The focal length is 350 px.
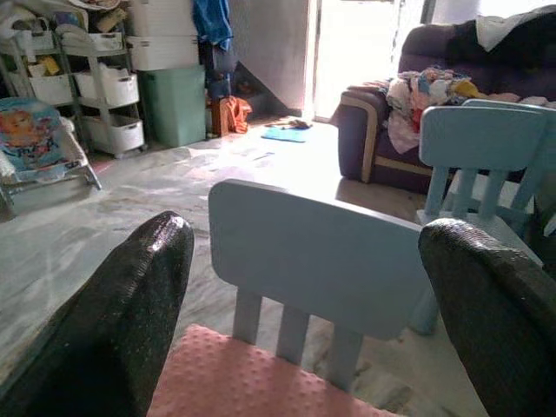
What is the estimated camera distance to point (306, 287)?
0.567 metres

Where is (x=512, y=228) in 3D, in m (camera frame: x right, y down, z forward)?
(0.839, 0.075, 1.260)

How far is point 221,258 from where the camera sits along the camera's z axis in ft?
2.044

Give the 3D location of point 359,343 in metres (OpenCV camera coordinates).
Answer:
(0.130, 0.218, 0.565)

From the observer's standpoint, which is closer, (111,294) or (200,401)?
(111,294)

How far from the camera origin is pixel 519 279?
6.8 centimetres

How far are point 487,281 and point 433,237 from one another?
0.082ft

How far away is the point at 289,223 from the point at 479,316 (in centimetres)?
47.8

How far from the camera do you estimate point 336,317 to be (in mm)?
558

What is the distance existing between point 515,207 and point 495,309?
56.08 inches

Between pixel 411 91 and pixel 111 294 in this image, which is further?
pixel 411 91

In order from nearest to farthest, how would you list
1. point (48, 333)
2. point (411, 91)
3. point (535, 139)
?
point (48, 333)
point (535, 139)
point (411, 91)

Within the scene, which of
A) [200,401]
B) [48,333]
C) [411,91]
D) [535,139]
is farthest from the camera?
[411,91]

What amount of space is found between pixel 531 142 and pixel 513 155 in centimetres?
5.8

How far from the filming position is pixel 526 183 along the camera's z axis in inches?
46.78

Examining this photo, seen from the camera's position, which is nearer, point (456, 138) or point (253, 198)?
point (253, 198)

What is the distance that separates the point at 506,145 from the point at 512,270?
1232mm

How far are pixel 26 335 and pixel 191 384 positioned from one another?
835 mm

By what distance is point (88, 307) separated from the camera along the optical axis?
0.061 metres

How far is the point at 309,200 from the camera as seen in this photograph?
0.534m

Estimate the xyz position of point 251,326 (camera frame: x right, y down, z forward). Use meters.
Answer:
(-0.048, 0.217, 0.646)

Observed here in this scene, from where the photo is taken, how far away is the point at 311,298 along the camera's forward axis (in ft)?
1.864

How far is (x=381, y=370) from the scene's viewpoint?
1.006 m
